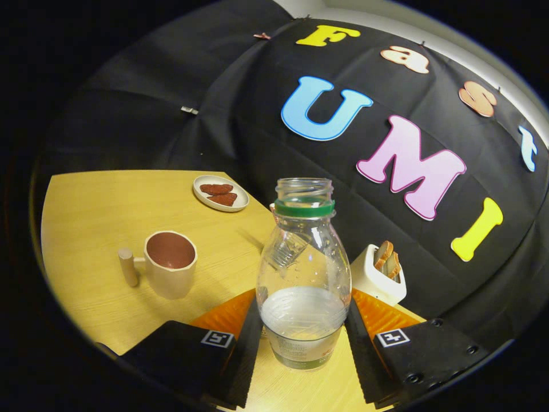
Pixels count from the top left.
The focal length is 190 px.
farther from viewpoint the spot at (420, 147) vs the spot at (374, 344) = spot at (420, 147)
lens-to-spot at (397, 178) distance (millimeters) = 516
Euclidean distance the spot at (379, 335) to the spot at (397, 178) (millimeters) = 608
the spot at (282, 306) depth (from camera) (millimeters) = 92
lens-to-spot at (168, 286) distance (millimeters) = 231
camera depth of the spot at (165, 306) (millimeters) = 228
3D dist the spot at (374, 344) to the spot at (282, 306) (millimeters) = 57
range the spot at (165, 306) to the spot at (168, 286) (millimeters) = 51
